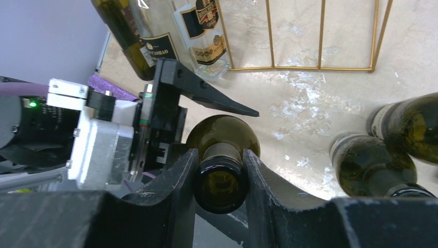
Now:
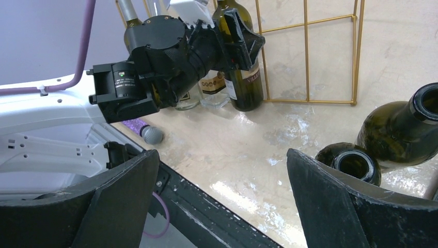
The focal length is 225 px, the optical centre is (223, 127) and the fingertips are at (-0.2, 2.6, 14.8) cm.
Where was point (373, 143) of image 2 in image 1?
[408, 141]
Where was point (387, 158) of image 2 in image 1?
[423, 158]
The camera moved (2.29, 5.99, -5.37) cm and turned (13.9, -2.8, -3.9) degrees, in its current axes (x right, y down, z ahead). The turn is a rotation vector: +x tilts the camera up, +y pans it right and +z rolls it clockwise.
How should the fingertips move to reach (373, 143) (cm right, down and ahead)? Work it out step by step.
Same point in image 1: (408, 141)
Lens distortion: small
With the camera's turn undone = (408, 141) rotated by (-13.9, 2.8, 3.9) degrees = (435, 214)
Parallax in y = 214 − 143 = 71 px
Pixels from centre = 214 − 127 = 87 px
Depth = (focal length × move down − pixels from centre × move ahead) / parallax = (225 × 5.99 − 87 × (-5.37)) / 71 = (1347.75 − (-467.19)) / 71 = 1814.94 / 71 = 25.6 cm
Right of the camera ≈ 17.3 cm
Down from the camera ≈ 1.9 cm
From the fingertips = (right, down, depth) − fingertips = (17.3, 1.9, 25.6) − (-0.2, 2.6, 14.8) = (17.5, -0.7, 10.8) cm
Between the fingers? no
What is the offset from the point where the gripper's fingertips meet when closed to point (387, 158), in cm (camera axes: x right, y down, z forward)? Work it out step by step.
Same point in image 1: (423, 158)
Lens distortion: small
With the camera's turn undone = (423, 158) rotated by (-13.9, 2.8, 3.9) degrees = (455, 236)
Parallax in y = 236 − 158 = 78 px
Pixels from centre = 236 − 127 = 109 px
Depth = (focal length × move down − pixels from centre × move ahead) / parallax = (225 × 5.99 − 109 × (-5.37)) / 78 = (1347.75 − (-585.33)) / 78 = 1933.08 / 78 = 24.8 cm
Right of the camera ≈ 18.4 cm
Down from the camera ≈ 3.6 cm
From the fingertips = (right, down, depth) − fingertips = (18.4, 3.6, 24.8) − (-0.2, 2.6, 14.8) = (18.6, 1.0, 10.0) cm
Between the fingers? no
